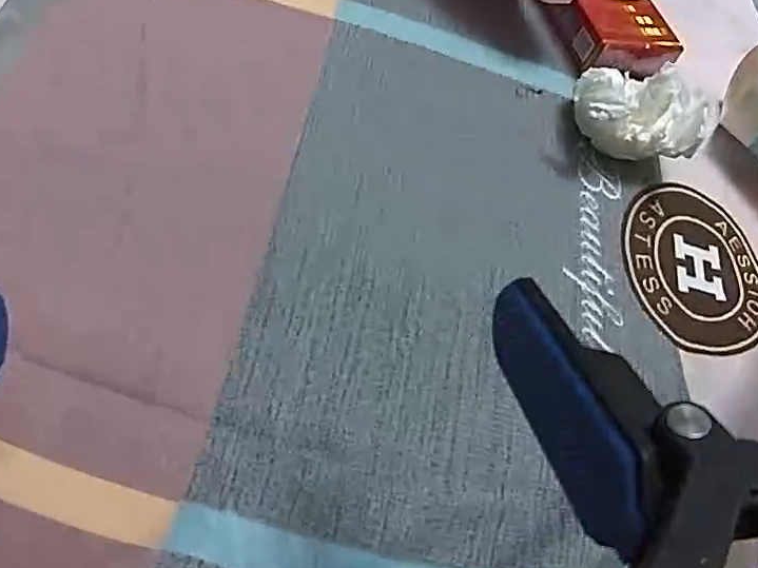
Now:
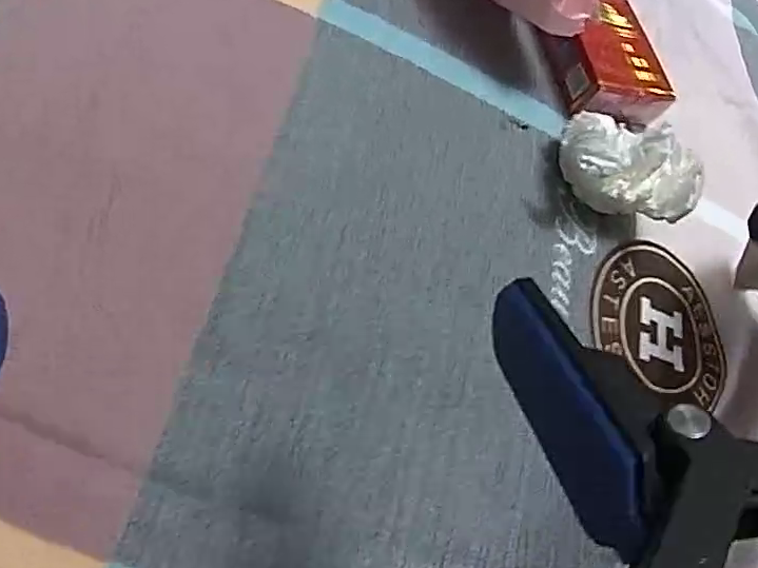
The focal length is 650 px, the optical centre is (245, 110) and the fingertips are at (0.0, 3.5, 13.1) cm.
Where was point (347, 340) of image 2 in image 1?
[387, 289]
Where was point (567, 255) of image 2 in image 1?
[593, 201]
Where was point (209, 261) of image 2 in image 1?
[253, 232]
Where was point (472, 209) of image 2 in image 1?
[495, 167]
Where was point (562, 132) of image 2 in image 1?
[573, 90]
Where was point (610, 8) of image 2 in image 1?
out of view
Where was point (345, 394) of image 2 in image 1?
[390, 337]
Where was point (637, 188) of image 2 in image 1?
[650, 129]
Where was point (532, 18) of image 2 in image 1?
out of view
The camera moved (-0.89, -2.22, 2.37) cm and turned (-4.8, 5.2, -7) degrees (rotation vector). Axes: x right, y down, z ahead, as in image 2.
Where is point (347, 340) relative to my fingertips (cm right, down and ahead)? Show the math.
Same point in image 1: (387, 289)
Lens distortion: small
With the camera's turn undone = (387, 289) rotated by (4.8, -5.2, 7) degrees = (305, 241)
Parallax in y = 241 - 340 = -99 px
Pixels from centre = 241 - 110 = 131 px
Depth = (focal length · move down - pixels from centre · move ahead) / parallax = (650 · (-2.22) - 131 · 2.37) / (-99) = (-1443 - 310.47) / (-99) = -1753.47 / (-99) = 17.7 cm
Right of the camera ≈ 2.9 cm
Down from the camera ≈ 6.6 cm
Offset = (right, down, depth) - fingertips = (2.9, 6.6, 17.7) - (0.0, 3.5, 13.1) = (2.9, 3.1, 4.6) cm
Between the fingers? no
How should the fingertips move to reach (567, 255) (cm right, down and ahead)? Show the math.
Same point in image 1: (593, 201)
Lens distortion: significant, but it mostly cancels in the depth
With the camera's turn undone = (593, 201) rotated by (4.8, -5.2, 7) degrees = (508, 179)
Parallax in y = 179 - 255 = -76 px
Pixels from centre = 179 - 110 = 69 px
Depth = (focal length · move down - pixels from centre · move ahead) / parallax = (650 · (-2.22) - 69 · 2.37) / (-76) = (-1443 - 163.53) / (-76) = -1606.53 / (-76) = 21.1 cm
Right of the camera ≈ 11.7 cm
Down from the camera ≈ 5.3 cm
Offset = (right, down, depth) - fingertips = (11.7, 5.3, 21.1) - (0.0, 3.5, 13.1) = (11.7, 1.8, 8.0) cm
Between the fingers? no
